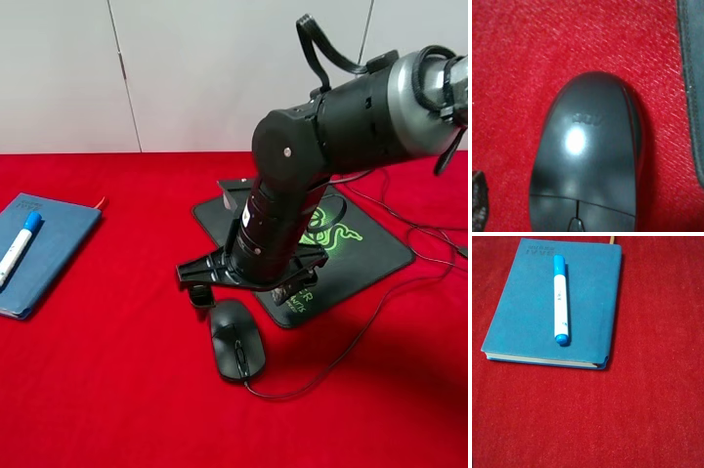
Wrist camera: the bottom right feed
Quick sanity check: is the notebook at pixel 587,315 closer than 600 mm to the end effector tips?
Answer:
Yes
